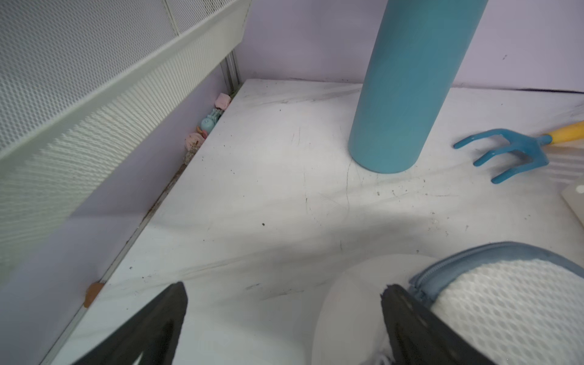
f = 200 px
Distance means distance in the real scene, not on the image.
spatial distance the spot at (498,131) to the spot at (350,16): 300 millimetres.
the spot at (498,131) distance from viewpoint: 298 millimetres.
the spot at (456,276) observed depth: 87 millimetres.
the spot at (456,276) distance from the spot at (450,28): 188 millimetres.
nearest pick (the spot at (450,28), the spot at (519,55)): The spot at (450,28).
the spot at (114,295) depth value: 227 millimetres.
the spot at (350,16) observed depth: 379 millimetres.
camera depth of the spot at (453,44): 179 millimetres.
